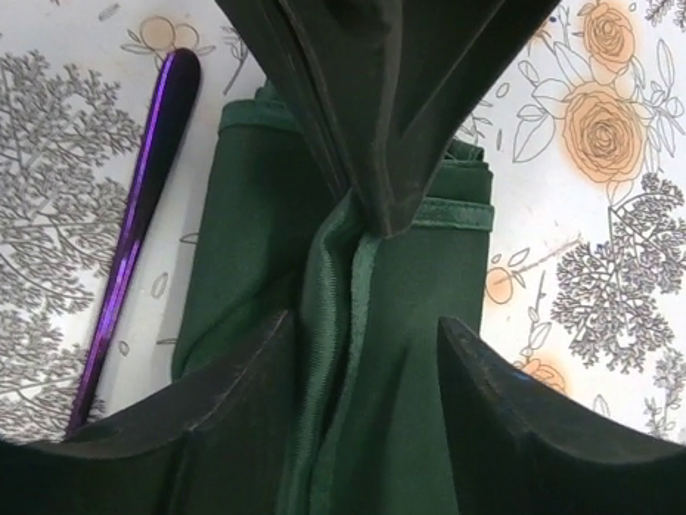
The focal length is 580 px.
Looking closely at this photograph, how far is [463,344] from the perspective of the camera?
118 millimetres

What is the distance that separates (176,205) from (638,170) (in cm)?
17.6

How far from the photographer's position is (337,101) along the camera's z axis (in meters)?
0.097

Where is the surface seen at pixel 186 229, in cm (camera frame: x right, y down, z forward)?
(-4.5, -0.8, 16.9)

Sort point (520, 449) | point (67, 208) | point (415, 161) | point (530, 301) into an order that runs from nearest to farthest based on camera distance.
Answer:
1. point (520, 449)
2. point (415, 161)
3. point (67, 208)
4. point (530, 301)

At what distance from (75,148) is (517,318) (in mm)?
149

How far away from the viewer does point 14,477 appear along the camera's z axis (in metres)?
0.040

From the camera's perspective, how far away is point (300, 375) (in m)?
0.148

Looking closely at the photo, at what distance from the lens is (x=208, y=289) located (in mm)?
155

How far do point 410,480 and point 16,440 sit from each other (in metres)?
0.105

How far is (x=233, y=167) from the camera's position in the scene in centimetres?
16.1

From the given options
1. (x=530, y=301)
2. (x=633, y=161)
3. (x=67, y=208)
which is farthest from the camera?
(x=633, y=161)

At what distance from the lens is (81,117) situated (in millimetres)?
163

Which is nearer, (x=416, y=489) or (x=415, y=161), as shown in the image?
(x=415, y=161)

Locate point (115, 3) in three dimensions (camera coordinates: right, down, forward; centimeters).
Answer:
(-6.5, -7.3, 16.8)

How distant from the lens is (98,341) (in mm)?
158

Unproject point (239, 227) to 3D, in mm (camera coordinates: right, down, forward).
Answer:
(-28, -8, 157)

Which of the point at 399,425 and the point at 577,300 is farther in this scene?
the point at 577,300

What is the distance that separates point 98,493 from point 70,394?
0.397 ft

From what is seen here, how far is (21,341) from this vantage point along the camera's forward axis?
6.04 inches

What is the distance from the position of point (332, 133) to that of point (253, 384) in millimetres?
48

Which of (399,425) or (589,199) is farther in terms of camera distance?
(589,199)

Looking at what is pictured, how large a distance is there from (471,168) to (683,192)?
11.6 centimetres
